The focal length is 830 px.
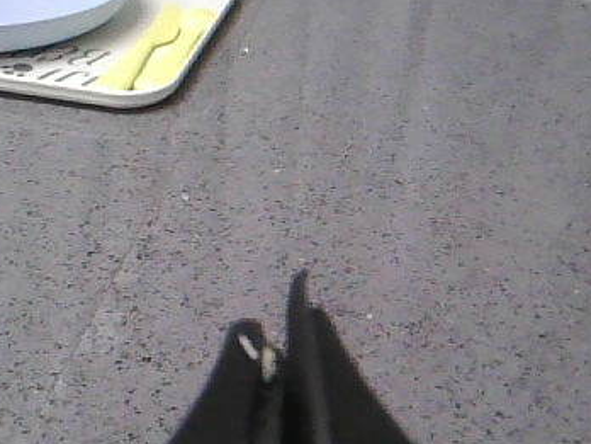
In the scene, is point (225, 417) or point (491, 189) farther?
point (491, 189)

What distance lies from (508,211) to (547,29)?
0.288m

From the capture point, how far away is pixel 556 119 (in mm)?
537

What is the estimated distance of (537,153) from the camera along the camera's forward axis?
1.635 feet

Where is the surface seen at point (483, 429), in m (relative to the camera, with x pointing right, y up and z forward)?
(0.069, -0.075, 0.319)

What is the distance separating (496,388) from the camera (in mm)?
336

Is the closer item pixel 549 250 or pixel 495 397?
pixel 495 397

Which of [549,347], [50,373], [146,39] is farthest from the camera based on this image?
[146,39]

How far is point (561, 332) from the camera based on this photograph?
1.203 feet

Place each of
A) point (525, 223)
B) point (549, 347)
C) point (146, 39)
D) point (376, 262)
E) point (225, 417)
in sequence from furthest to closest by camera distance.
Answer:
point (146, 39) > point (525, 223) > point (376, 262) > point (549, 347) > point (225, 417)

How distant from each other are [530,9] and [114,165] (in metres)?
0.427

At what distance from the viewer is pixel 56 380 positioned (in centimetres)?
32.0

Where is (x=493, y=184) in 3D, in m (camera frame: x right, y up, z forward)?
(0.109, 0.021, 0.464)

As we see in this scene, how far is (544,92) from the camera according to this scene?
570 mm

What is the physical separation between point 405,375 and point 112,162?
202 millimetres

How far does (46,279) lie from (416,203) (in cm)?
19.1

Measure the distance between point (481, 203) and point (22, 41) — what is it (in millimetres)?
308

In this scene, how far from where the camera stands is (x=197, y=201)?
0.425 meters

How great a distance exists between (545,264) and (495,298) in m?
0.042

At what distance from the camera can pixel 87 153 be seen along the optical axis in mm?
454

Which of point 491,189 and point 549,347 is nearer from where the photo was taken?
point 549,347

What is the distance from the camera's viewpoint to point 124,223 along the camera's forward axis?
40.4cm

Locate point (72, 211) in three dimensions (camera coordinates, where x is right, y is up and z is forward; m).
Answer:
(-0.110, 0.005, 0.408)
